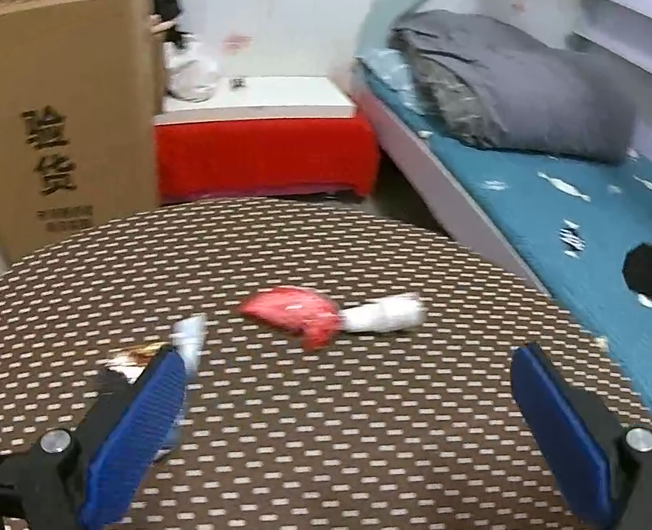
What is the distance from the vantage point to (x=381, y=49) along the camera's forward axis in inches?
60.06

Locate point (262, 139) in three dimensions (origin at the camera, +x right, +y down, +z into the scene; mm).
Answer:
(-206, -399, 1327)

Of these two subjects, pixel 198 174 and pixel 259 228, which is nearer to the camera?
pixel 259 228

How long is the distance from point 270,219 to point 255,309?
0.113m

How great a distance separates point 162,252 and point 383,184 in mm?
1497

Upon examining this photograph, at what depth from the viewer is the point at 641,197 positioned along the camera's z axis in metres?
1.200

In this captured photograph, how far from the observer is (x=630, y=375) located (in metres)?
0.624

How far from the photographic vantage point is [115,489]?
0.237ft

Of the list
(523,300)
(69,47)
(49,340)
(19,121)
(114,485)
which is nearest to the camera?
(114,485)

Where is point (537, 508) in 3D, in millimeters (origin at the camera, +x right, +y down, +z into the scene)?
(126, 153, 208)

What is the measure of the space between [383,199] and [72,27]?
51.30 inches

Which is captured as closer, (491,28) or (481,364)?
(481,364)

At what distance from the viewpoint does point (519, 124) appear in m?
1.155

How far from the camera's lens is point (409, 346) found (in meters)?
0.296

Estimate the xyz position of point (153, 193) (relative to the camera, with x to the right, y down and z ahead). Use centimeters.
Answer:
(-43.3, -17.2, 99.8)

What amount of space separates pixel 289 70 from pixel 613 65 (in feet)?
5.023

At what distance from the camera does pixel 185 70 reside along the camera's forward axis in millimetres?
1209

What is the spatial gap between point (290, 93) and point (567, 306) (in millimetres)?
1139

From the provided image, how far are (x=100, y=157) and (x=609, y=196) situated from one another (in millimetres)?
1455

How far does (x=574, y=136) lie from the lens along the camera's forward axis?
1.227 meters

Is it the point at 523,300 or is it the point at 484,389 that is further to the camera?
the point at 523,300

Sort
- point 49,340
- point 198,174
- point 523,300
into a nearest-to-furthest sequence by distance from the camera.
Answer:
point 49,340, point 523,300, point 198,174

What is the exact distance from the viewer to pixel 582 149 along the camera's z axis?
1.271 metres
